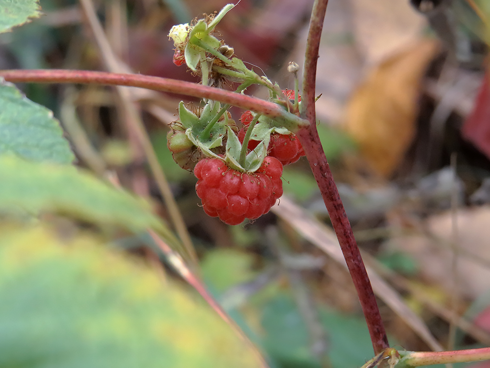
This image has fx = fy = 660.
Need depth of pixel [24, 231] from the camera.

Close to 6.7 cm.

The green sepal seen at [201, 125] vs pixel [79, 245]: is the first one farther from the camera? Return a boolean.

true

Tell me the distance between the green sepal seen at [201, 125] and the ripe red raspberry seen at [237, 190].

approx 1.3 cm

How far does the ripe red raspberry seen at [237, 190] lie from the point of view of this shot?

It's about 11.3 cm away.

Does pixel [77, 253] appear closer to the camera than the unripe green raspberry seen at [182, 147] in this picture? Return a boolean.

true

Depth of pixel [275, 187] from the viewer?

Depth: 11.5 cm.

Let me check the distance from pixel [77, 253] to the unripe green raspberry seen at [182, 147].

Looks like 5.1 cm.

